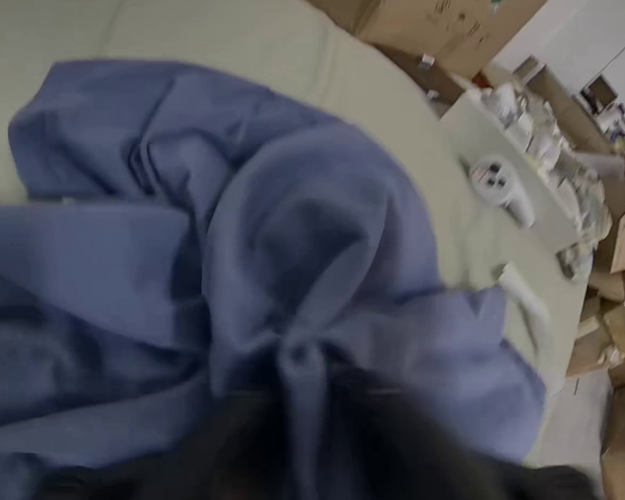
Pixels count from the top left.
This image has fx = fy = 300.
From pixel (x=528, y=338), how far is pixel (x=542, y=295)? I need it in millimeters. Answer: around 94 millimeters
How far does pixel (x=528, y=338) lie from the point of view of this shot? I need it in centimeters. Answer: around 25 centimeters
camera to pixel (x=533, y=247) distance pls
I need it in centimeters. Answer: around 36 centimeters
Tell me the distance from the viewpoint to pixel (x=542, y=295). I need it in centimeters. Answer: around 31 centimeters
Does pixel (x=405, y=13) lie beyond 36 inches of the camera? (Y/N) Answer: N
